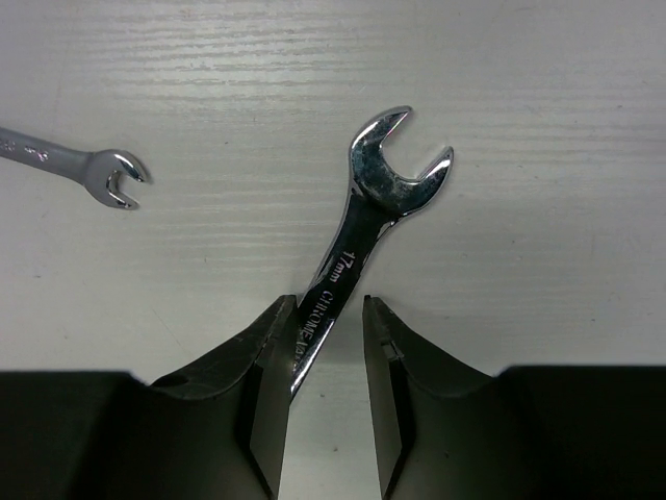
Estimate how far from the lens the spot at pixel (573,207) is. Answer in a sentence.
From the lens, the spot at pixel (573,207) is about 14.0 cm away.
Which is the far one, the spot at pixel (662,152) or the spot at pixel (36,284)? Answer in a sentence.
Checking the spot at pixel (662,152) against the spot at pixel (36,284), the farther from the camera turns out to be the spot at pixel (36,284).
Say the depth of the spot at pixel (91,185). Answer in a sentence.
The distance between the lens and the spot at pixel (91,185) is 14.5 cm.
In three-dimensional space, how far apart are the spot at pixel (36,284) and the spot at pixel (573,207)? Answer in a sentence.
The straight-line distance between the spot at pixel (36,284) and the spot at pixel (573,207) is 20.0 cm.
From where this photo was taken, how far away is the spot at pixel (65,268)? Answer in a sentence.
Seen from the camera, the spot at pixel (65,268) lies at a depth of 15.5 cm.
